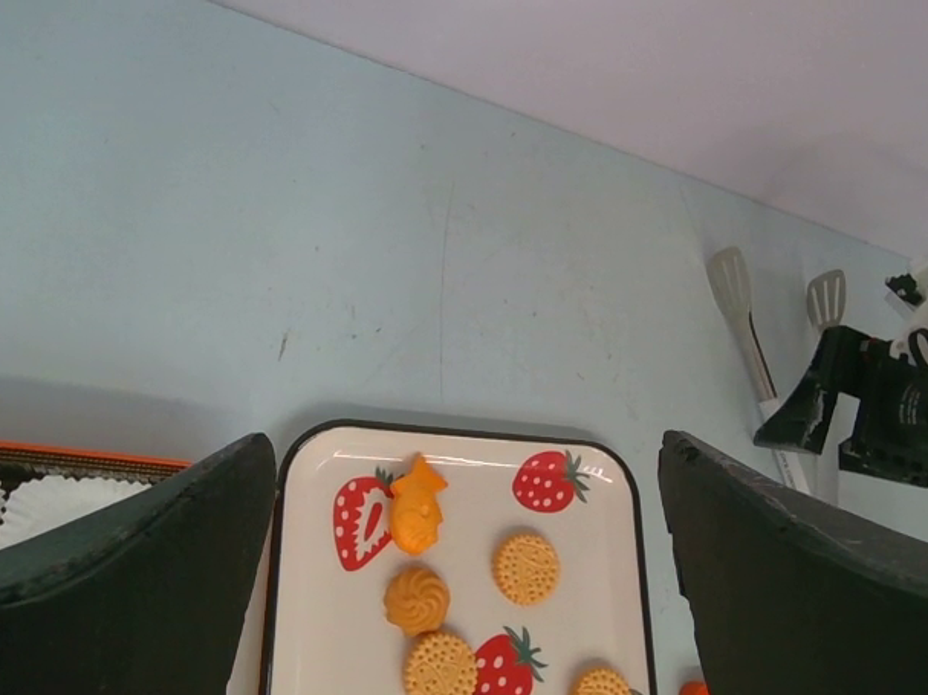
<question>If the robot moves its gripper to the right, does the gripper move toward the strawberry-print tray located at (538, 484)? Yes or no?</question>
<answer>yes</answer>
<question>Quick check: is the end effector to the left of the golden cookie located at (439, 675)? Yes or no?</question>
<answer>no</answer>
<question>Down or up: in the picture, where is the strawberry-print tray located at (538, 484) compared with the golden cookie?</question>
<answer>up</answer>
